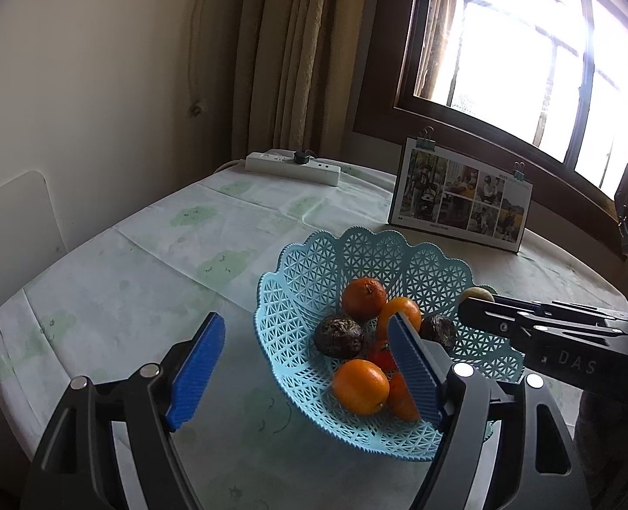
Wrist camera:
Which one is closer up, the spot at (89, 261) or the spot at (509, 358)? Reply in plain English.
When the spot at (89, 261) and the spot at (509, 358) are compared by distance to the camera, the closer is the spot at (509, 358).
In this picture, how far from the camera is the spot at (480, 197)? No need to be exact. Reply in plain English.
In this image, the depth of the spot at (480, 197) is roughly 40 centimetres.
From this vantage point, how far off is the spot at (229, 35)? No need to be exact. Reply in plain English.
The distance between the lens and the spot at (229, 35) is 59 centimetres.
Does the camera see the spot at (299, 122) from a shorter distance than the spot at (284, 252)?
No.
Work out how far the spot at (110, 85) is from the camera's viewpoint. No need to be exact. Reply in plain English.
The picture puts the spot at (110, 85) at a depth of 38 centimetres.
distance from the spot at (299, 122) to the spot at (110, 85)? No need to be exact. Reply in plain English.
From the spot at (299, 122) to the spot at (110, 85) it is 53 centimetres.
